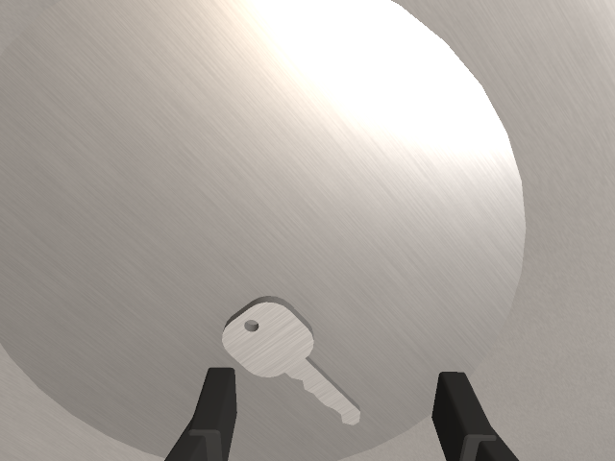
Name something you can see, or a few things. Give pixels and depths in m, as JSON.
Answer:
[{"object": "key", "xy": [282, 351], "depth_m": 0.124}, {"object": "plate", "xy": [313, 201], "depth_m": 0.110}]

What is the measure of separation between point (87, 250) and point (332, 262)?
0.064 m

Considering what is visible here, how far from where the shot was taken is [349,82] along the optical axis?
99 mm

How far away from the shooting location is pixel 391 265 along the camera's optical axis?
0.117 m

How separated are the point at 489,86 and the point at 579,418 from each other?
98mm

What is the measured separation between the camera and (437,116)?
102 mm

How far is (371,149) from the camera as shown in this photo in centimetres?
10.5

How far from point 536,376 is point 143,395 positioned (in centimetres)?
11.7

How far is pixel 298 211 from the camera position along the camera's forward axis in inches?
4.36

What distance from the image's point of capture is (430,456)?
0.460ft

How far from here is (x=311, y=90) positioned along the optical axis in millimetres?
99

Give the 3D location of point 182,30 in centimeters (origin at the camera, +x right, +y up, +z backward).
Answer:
(-2.7, 4.3, -9.4)

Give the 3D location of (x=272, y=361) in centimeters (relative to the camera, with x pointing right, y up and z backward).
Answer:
(-1.0, -3.8, -12.5)

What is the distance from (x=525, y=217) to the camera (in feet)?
0.366
